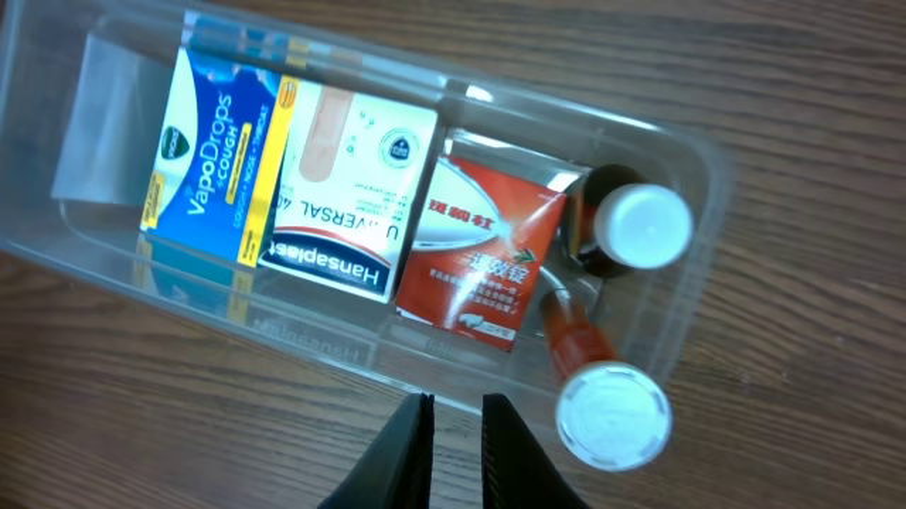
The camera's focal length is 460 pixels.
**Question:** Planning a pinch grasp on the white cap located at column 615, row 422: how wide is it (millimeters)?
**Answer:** about 36 mm

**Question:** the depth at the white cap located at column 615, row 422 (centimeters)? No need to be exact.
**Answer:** about 14 cm

